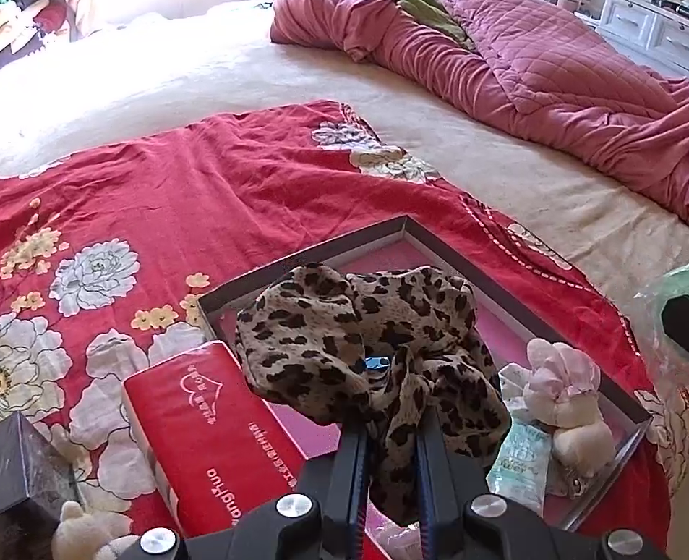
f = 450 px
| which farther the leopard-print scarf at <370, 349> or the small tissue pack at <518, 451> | the small tissue pack |
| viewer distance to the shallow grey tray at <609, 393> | 12 in |
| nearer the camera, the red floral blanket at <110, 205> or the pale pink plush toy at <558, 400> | the pale pink plush toy |
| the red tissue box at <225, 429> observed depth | 8 in |
